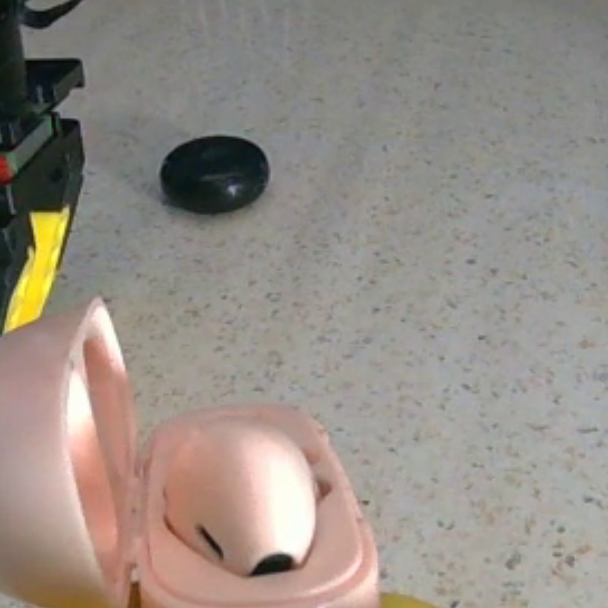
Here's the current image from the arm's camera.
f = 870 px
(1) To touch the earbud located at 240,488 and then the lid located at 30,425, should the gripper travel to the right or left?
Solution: Left.
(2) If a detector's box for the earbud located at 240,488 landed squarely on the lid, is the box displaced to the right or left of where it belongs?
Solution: Left.
